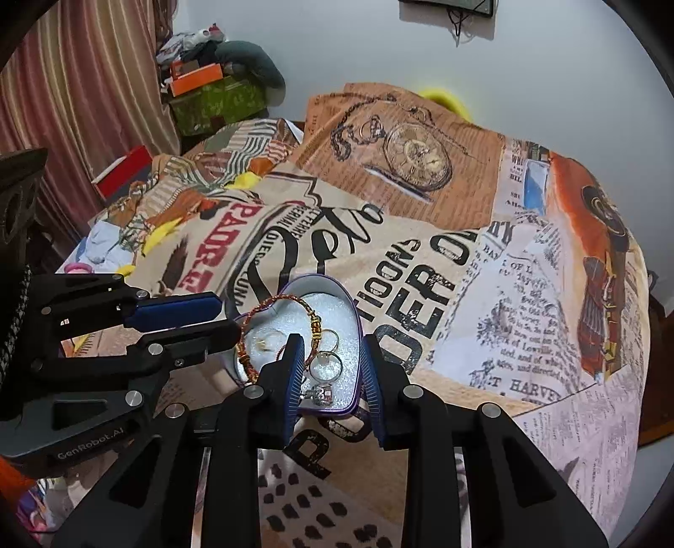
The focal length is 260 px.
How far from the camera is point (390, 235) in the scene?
28.9 cm

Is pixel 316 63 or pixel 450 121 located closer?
pixel 450 121

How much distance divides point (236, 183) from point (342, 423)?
45.4 cm

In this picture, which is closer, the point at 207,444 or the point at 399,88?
the point at 207,444

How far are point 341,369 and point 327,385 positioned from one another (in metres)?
0.01

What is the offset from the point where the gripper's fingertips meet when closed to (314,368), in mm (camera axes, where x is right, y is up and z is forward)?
(-10, -23, 36)

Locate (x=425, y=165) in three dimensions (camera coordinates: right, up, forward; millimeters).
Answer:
(166, 194, 393)

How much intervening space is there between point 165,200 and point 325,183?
516 mm

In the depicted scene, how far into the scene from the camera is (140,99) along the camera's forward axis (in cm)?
97.3

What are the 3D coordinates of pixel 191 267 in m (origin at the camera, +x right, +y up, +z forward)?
(-0.138, 0.012, 0.236)

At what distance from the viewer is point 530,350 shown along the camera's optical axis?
15.7cm

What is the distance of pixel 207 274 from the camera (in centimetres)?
22.4

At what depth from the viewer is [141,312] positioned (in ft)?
0.36

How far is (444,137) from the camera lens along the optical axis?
41.8cm

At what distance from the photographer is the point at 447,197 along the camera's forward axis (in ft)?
1.25

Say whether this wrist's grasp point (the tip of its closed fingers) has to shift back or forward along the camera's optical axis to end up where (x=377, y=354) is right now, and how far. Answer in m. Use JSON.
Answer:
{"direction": "back", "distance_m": 0.027}

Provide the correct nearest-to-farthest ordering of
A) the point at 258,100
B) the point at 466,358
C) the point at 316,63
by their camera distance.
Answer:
the point at 466,358 → the point at 316,63 → the point at 258,100

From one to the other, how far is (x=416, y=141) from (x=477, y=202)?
149mm

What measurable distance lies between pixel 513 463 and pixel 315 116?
0.54 m

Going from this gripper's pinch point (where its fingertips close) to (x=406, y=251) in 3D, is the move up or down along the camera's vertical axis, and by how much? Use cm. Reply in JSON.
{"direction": "up", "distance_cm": 6.1}

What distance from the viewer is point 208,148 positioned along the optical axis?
84.6cm

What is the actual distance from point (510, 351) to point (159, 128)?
6.070 ft

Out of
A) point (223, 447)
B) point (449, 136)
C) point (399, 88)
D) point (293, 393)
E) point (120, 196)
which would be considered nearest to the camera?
point (223, 447)

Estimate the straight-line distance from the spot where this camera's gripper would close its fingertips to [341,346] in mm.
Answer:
45

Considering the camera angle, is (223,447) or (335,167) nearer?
(223,447)

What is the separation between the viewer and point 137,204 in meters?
0.61

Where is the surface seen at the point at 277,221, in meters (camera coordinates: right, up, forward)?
(-0.052, 0.058, 0.260)
